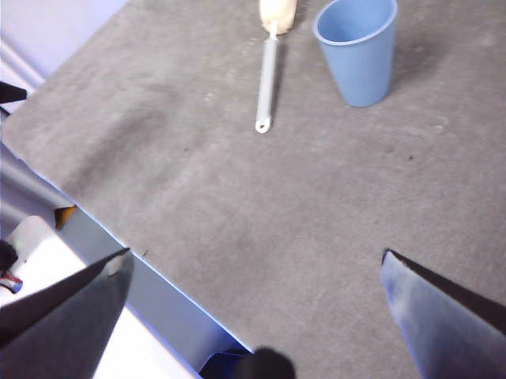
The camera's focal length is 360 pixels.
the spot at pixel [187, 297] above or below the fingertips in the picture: below
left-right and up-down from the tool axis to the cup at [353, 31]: right by 110 mm; up by 92 mm
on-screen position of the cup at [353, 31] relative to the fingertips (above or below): above
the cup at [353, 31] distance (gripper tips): 366 mm
